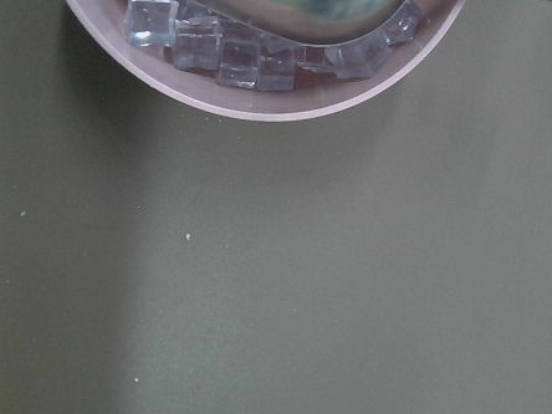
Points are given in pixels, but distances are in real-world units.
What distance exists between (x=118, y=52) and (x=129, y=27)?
0.100 feet

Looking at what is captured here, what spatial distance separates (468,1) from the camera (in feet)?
1.15

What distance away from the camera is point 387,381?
38.9 cm

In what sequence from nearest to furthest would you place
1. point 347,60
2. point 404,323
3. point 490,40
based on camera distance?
point 347,60, point 490,40, point 404,323

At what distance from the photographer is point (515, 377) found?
393 millimetres

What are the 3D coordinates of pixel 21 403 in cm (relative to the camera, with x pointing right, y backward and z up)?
(-16.0, -37.7, -12.4)

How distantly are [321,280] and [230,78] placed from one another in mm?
145

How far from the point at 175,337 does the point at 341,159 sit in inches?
6.12

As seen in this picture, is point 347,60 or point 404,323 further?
point 404,323

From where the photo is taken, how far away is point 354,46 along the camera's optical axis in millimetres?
284

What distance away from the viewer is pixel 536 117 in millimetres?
365

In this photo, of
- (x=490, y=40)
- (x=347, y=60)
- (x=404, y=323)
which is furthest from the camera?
(x=404, y=323)

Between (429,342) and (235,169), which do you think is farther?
(429,342)

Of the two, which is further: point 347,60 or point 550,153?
point 550,153

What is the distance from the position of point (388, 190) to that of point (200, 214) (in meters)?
0.12

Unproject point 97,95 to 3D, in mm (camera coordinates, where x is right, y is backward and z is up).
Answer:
(-105, -349, 67)

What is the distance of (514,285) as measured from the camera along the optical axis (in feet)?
1.25

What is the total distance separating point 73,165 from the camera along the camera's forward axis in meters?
0.35

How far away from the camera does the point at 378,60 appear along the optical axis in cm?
28.9

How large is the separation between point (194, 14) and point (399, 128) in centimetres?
14.8

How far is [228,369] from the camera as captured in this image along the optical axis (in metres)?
0.38

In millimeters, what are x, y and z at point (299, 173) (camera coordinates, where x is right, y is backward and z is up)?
(15, -363, 21)

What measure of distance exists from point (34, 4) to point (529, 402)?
0.41m
